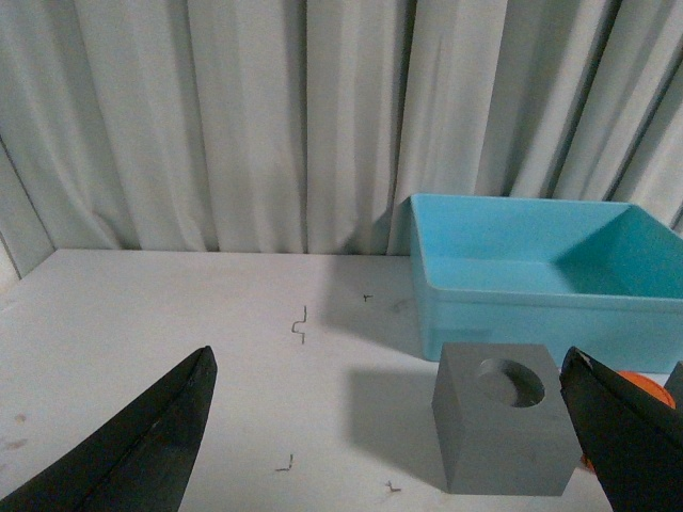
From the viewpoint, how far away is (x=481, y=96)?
52.2 centimetres

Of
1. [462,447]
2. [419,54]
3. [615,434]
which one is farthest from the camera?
[419,54]

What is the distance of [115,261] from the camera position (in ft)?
2.085

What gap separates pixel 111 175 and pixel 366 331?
414 mm

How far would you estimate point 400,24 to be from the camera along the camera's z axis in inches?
18.87

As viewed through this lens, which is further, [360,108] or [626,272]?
[626,272]

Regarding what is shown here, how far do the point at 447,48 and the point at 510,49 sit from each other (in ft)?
0.284

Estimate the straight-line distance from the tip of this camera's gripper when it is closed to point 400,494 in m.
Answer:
0.292

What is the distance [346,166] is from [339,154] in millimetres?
21

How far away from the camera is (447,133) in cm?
55.0

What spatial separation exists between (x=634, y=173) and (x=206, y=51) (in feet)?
1.895

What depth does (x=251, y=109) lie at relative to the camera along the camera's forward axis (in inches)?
20.66

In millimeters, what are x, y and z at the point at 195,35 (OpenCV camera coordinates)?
(-164, -256, 477)

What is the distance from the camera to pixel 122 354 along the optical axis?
18.64 inches

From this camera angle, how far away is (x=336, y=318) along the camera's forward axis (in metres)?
0.529

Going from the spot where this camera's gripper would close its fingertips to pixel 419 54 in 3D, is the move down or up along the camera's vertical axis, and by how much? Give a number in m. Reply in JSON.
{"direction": "up", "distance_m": 0.259}

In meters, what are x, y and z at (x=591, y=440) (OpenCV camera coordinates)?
(0.053, 0.038, 0.089)

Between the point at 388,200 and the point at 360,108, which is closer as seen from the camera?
the point at 360,108

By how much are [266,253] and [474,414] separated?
0.434 m

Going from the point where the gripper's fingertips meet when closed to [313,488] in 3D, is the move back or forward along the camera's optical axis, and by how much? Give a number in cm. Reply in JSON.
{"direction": "forward", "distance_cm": 24.2}

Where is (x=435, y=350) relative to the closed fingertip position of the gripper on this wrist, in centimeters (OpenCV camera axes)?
(9.2, 7.2, 35.2)

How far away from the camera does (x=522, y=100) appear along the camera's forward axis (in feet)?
1.786

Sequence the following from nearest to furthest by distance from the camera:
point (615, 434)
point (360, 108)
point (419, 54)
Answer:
point (615, 434) → point (419, 54) → point (360, 108)

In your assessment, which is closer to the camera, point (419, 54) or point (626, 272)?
point (419, 54)

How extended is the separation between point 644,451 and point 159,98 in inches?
22.55

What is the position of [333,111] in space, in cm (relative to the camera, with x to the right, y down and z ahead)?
(-0.9, -18.5, 52.1)

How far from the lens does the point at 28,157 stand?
22.30 inches
